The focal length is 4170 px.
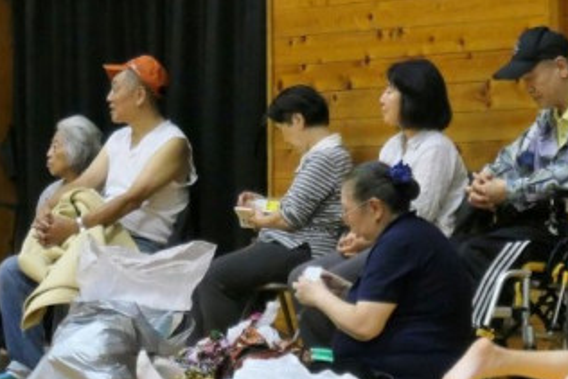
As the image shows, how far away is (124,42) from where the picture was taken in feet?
57.9

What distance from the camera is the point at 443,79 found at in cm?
1409

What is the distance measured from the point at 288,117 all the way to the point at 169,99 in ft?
8.52

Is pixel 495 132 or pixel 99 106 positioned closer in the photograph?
pixel 495 132

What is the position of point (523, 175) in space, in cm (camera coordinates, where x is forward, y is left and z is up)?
(1290, -74, 4)

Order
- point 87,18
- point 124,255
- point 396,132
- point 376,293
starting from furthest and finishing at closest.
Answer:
1. point 87,18
2. point 396,132
3. point 124,255
4. point 376,293

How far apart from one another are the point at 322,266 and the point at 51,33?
5487 mm

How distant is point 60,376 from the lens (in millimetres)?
11216

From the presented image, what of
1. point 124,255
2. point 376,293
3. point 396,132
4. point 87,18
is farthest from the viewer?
point 87,18

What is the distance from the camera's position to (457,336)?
433 inches

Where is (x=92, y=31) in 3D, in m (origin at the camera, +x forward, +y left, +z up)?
(17.92, 0.82, 0.68)

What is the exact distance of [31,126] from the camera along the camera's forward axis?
18.3 m

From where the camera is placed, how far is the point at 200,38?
17059 mm

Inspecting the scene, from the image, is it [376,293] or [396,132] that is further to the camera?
[396,132]

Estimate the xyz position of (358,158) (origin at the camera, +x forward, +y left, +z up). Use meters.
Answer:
(15.57, -0.28, 0.11)

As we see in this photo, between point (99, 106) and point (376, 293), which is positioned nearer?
point (376, 293)

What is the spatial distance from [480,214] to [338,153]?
3.60 feet

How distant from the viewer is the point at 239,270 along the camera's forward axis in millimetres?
13561

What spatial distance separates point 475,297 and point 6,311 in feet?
10.3

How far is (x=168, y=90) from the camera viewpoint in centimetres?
1712

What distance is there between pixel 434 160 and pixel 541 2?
120 cm

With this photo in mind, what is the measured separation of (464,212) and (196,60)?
3969mm

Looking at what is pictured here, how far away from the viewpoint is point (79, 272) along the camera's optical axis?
1268cm
